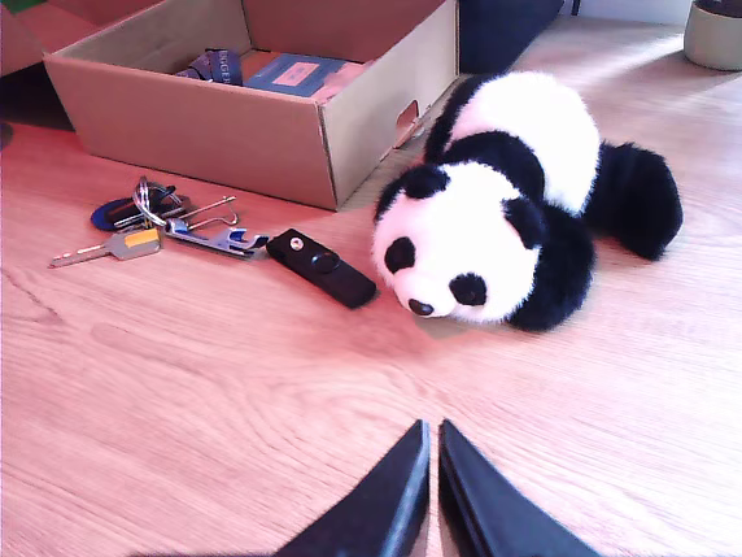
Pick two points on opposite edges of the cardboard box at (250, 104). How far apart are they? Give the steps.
Physical size ≈ 25.2 cm
Opposite edges: (64, 104), (432, 104)
Apparent size = 432 − 64 = 368 px
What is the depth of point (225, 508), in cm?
22.4
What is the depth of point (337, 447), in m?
0.24
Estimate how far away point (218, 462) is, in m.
0.24
